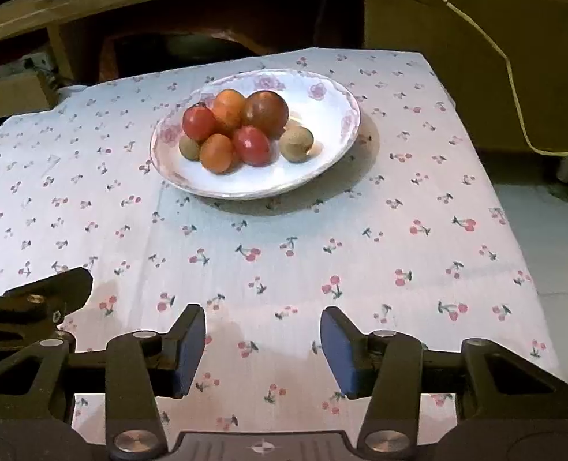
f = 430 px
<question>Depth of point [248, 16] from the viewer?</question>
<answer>Looking through the camera, point [248, 16] is about 20.6 inches away.</answer>
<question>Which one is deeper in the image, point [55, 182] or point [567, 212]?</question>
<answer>For point [567, 212] versus point [55, 182], the deeper object is point [567, 212].</answer>
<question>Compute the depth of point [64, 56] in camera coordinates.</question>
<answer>Looking through the camera, point [64, 56] is about 19.4 inches away.</answer>
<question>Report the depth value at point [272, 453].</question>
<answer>From the lens, point [272, 453] is about 2.2 inches away.</answer>
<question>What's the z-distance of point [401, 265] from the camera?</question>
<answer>The distance between the lens and point [401, 265] is 10.9 inches.</answer>
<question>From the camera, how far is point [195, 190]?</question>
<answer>Seen from the camera, point [195, 190] lies at a depth of 12.1 inches.</answer>
